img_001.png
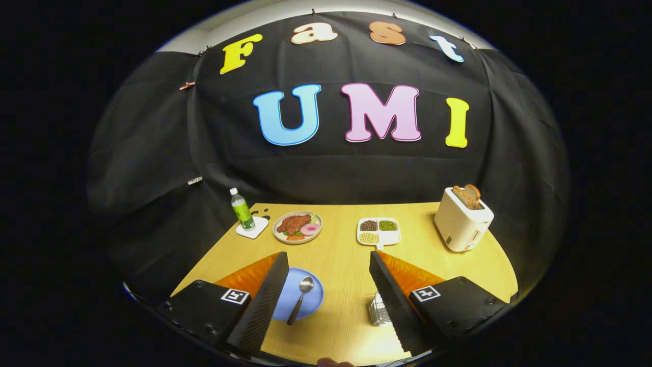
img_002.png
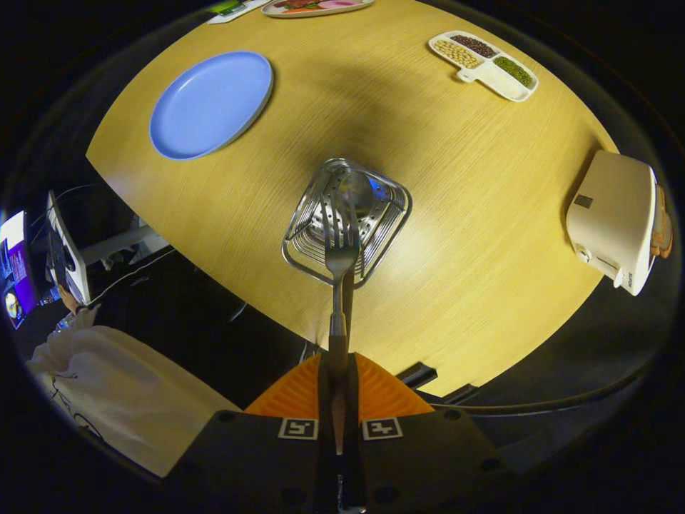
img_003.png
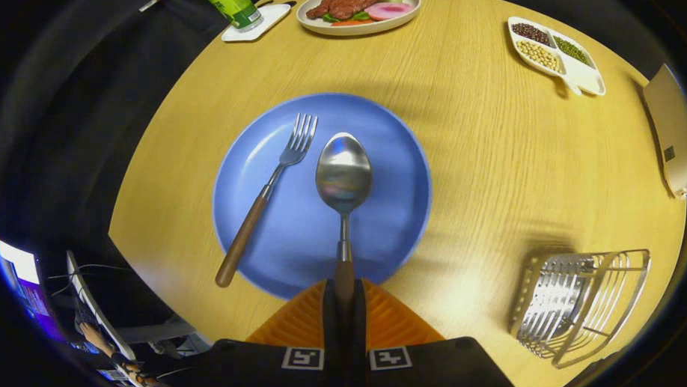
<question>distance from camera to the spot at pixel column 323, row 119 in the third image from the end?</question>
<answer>Around 67.4 cm.</answer>
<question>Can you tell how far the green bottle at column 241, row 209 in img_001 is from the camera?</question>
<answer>The depth is 62.0 cm.</answer>
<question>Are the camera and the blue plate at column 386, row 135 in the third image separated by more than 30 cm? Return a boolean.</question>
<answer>false</answer>
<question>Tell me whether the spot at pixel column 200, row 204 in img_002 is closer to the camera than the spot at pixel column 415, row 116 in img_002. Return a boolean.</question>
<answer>false</answer>
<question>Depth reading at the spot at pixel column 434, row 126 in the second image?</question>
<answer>About 21.5 cm.</answer>
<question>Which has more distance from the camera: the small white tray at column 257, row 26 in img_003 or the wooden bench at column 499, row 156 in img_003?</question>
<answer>The small white tray lies farther out.</answer>
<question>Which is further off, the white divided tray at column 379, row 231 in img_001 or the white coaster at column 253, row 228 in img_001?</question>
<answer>That's the white coaster.</answer>
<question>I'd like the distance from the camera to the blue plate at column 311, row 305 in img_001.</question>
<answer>Close to 31.2 cm.</answer>
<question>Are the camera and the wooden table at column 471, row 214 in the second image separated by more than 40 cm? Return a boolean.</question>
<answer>false</answer>
